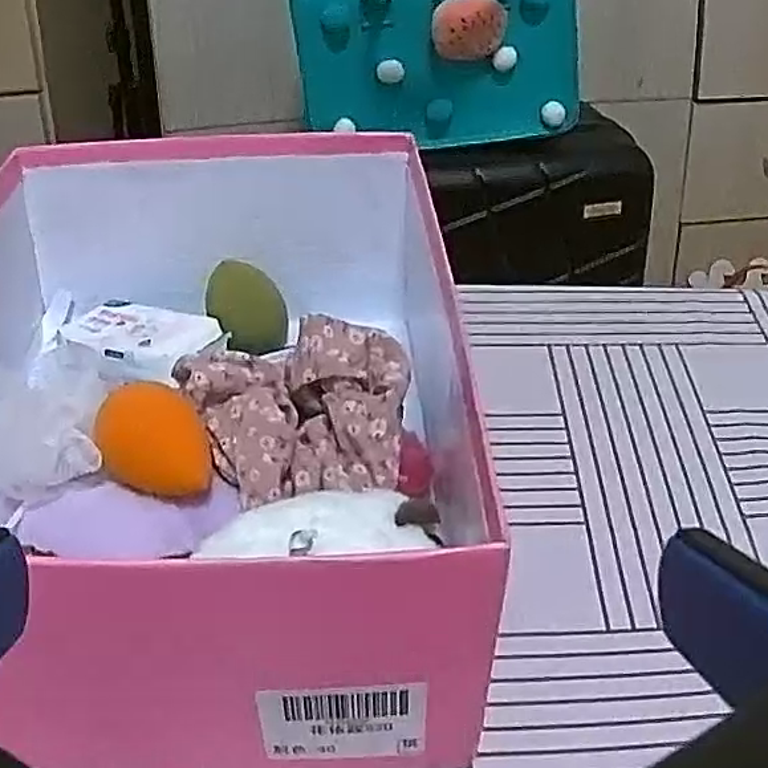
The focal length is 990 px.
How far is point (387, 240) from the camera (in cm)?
50.2
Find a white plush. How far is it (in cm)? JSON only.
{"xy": [322, 524], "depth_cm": 30.2}
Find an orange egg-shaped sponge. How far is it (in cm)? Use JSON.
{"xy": [153, 434], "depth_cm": 35.3}
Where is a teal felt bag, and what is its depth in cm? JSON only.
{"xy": [438, 53], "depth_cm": 99.4}
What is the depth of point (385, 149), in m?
0.480
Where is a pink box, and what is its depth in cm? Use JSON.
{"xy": [177, 670], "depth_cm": 26.2}
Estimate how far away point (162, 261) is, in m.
0.512
